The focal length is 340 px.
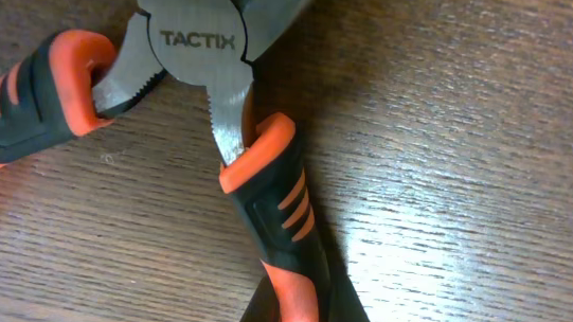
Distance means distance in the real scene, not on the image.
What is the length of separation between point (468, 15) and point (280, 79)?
0.130 feet

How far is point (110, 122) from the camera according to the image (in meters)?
0.074

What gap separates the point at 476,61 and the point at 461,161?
23 mm

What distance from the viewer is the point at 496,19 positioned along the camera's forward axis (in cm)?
6.7

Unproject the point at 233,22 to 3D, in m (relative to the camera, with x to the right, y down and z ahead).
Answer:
(-0.010, -0.025, 0.063)

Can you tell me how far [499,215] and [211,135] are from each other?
0.074 m

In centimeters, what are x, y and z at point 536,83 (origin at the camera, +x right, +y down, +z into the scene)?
(5.3, -1.7, 7.1)

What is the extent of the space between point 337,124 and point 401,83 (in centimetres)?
1.6

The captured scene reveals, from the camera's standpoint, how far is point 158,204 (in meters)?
0.089

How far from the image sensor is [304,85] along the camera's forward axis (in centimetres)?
7.4

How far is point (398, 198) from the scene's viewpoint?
8.4 centimetres

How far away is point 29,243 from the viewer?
0.096 meters

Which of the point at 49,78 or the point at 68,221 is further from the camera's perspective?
the point at 68,221

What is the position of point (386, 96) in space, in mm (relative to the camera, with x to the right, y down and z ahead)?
(22, -14, 74)

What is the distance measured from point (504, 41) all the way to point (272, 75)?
0.048 meters

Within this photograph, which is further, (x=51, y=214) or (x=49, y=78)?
(x=51, y=214)

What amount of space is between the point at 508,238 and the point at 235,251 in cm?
7.3

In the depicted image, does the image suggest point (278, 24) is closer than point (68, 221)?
Yes

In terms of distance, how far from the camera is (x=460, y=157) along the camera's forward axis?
0.079 m

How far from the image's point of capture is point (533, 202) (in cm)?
8.3

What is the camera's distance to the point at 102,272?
99mm
